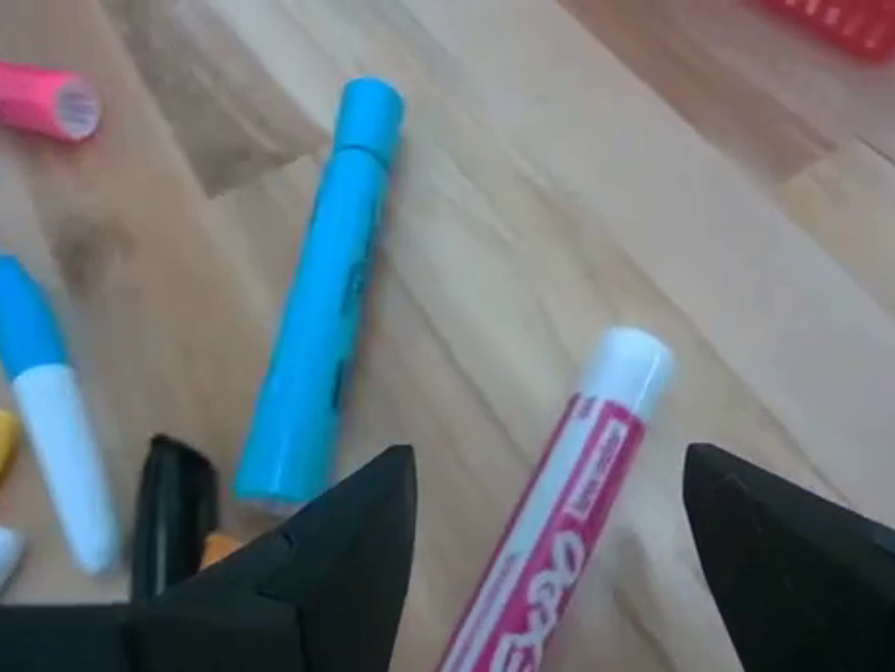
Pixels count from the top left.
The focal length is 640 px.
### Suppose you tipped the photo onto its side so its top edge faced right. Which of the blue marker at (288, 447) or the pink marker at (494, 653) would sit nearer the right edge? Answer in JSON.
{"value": "the blue marker"}

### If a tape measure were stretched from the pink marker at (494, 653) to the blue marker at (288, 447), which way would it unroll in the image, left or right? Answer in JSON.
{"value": "left"}

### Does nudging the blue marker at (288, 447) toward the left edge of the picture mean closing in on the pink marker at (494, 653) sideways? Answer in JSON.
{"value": "no"}

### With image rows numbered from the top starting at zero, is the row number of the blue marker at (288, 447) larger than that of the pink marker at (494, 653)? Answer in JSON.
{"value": "no"}

